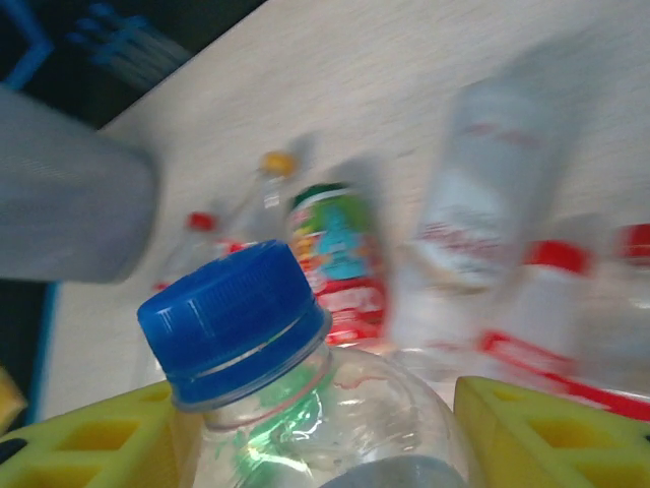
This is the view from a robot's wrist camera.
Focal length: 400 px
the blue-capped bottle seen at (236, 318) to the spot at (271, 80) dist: 45.5 cm
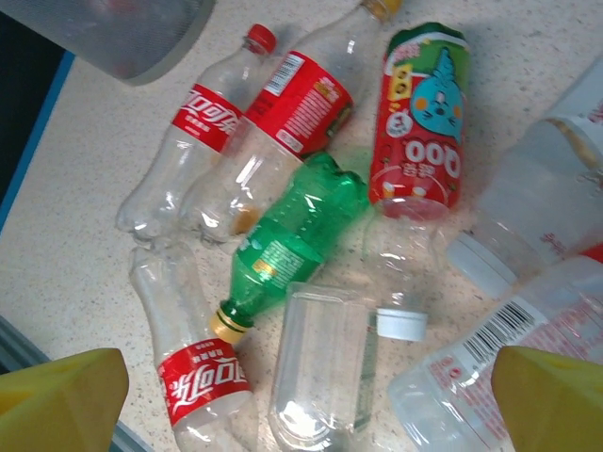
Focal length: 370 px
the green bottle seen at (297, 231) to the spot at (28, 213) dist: 53.7 cm
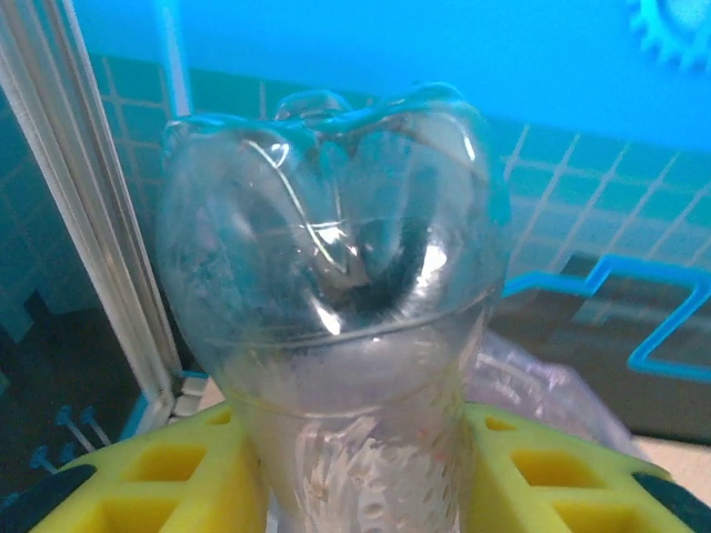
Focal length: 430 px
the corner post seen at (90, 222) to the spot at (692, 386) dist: 65.9 cm
